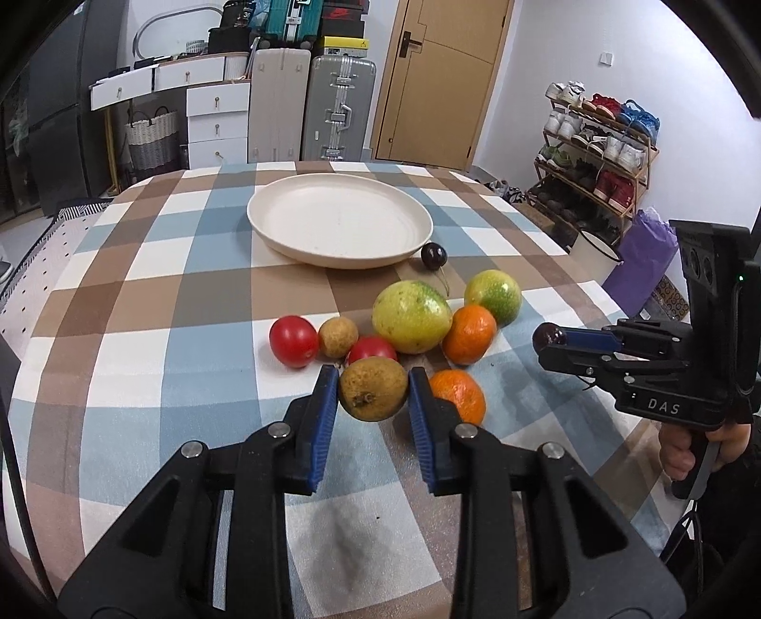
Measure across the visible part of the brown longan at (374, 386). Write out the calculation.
Physical size ≈ 2.8 cm
Endpoints: (374, 355), (374, 422)
Size in the image = 422 - 355 = 67 px
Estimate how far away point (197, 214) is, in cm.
33.7
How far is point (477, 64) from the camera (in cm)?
199.7
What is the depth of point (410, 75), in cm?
200.4
